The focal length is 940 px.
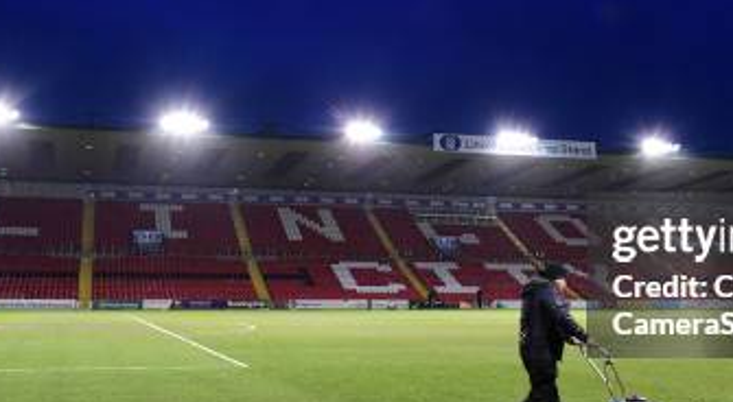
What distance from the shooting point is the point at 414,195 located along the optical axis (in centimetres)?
7547

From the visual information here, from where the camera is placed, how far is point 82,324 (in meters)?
35.9

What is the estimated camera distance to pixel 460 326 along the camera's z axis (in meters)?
35.9

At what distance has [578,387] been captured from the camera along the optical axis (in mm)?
14474

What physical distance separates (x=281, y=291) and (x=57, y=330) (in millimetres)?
30993

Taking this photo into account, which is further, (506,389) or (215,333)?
(215,333)

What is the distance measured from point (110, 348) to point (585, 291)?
1848 inches

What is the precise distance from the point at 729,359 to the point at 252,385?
419 inches

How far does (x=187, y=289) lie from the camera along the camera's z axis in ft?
198

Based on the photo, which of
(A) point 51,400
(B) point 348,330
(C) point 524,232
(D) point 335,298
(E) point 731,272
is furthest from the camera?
(C) point 524,232

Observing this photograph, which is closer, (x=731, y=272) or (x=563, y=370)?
(x=563, y=370)

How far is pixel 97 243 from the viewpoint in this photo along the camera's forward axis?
64.3m

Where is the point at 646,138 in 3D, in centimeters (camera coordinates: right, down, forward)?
(1913, -423, 6269)

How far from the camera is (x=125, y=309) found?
56.2 meters

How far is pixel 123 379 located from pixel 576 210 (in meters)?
66.2

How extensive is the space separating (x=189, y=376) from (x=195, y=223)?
52.3 m

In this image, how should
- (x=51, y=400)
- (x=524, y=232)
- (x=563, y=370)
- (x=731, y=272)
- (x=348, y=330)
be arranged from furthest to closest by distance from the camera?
(x=524, y=232), (x=348, y=330), (x=731, y=272), (x=563, y=370), (x=51, y=400)

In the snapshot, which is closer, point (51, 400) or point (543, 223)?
point (51, 400)

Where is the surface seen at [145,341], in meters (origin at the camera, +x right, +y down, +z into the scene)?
(-5.74, 3.68, 25.71)

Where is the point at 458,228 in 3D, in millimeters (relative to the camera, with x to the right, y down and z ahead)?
(7241, 2151, 73736)

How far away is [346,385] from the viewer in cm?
1524

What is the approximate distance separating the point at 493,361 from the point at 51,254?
48.1 metres

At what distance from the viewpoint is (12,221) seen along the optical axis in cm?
6501
